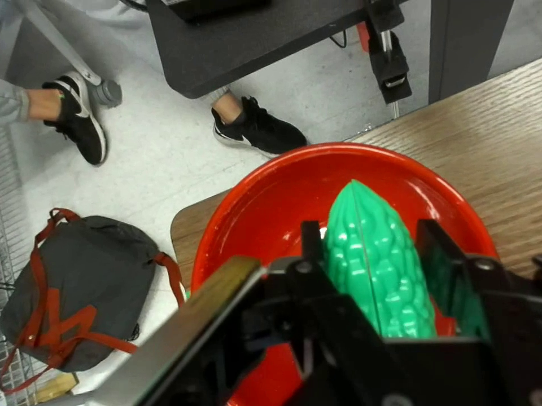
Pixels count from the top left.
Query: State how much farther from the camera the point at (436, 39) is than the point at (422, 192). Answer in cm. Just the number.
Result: 32.7
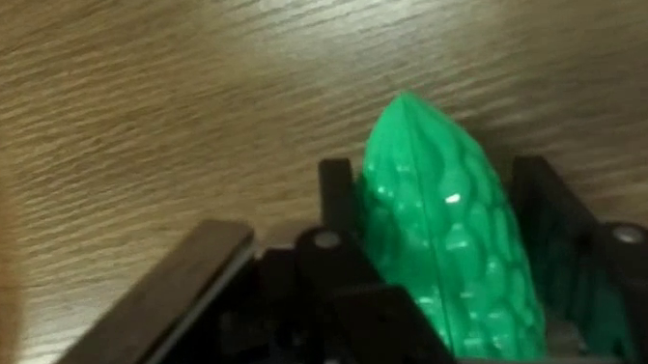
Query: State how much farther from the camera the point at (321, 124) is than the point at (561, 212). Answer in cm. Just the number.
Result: 7.7
